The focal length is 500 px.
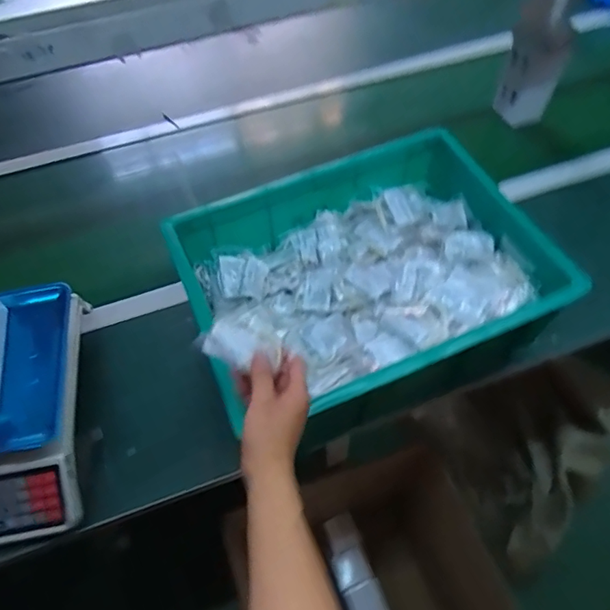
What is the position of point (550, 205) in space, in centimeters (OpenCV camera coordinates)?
(47.6, -19.5, 96.7)

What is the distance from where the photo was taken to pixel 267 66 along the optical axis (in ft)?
4.746

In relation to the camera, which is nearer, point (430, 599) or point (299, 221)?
point (299, 221)

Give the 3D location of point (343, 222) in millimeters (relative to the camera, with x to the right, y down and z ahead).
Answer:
(65, -141, 841)

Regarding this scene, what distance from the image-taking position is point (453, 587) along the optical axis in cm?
117.0

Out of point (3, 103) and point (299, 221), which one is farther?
point (3, 103)

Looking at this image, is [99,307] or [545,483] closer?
[99,307]

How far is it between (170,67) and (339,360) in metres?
1.079

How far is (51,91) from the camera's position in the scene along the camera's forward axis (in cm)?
128.0

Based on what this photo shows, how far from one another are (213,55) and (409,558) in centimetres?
142.0

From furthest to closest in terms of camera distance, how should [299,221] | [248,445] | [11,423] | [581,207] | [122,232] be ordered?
[122,232] > [581,207] > [299,221] > [11,423] > [248,445]

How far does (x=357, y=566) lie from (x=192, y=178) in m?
1.005

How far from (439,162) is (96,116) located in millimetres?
1043

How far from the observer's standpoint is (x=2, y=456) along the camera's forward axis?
2.081ft

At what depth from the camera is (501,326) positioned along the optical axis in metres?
0.627

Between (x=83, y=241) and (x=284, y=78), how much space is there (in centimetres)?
78.5

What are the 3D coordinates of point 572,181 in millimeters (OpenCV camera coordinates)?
(536, -249, 1001)

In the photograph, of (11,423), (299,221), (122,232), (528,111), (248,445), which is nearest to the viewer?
(248,445)

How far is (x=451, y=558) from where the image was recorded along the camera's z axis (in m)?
1.206

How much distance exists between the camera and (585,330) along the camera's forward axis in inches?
31.81

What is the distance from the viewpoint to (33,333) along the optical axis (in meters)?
0.714

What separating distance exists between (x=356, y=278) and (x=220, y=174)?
25.95 inches

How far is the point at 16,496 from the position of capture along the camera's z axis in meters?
0.636
